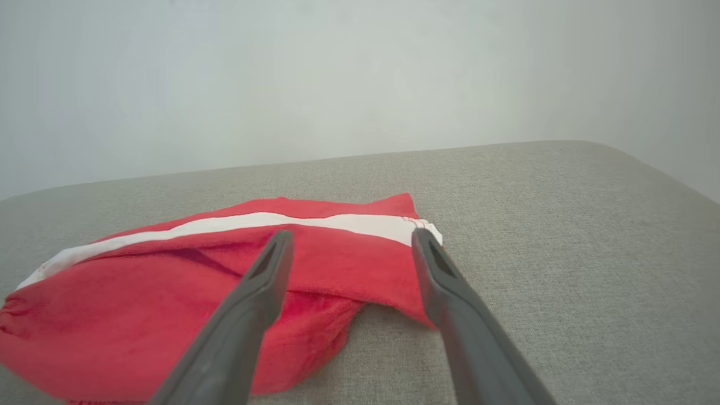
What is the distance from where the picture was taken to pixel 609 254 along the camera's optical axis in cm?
21.4

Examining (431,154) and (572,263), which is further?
(431,154)

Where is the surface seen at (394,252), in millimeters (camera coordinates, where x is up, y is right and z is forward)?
(-31, 22, 182)

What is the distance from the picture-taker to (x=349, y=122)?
23.64 inches

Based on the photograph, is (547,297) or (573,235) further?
(573,235)

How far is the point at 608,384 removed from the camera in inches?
5.45

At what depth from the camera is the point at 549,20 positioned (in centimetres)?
51.1

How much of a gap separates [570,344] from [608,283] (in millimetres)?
64

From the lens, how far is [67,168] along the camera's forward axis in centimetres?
66.4

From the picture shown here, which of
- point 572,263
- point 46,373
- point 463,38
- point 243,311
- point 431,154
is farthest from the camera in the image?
point 463,38

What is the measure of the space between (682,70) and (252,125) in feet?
2.715

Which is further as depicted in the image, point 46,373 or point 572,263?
point 572,263

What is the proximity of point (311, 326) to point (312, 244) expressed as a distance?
48mm

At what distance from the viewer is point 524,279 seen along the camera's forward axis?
0.656 ft

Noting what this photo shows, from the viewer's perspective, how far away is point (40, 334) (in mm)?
151

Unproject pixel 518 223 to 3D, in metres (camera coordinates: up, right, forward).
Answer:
(-0.018, 0.139, 0.254)

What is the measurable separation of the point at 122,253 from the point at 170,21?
1.715 ft

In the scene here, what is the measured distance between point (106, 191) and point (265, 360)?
1.373ft

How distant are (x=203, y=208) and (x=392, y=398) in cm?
28.1

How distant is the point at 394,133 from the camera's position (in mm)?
608

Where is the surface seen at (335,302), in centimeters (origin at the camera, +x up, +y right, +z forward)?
(-5.4, -1.3, 15.6)

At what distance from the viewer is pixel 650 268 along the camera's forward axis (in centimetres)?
19.8

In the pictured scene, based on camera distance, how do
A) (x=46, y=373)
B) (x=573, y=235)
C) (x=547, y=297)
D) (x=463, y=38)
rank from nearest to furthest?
(x=46, y=373)
(x=547, y=297)
(x=573, y=235)
(x=463, y=38)
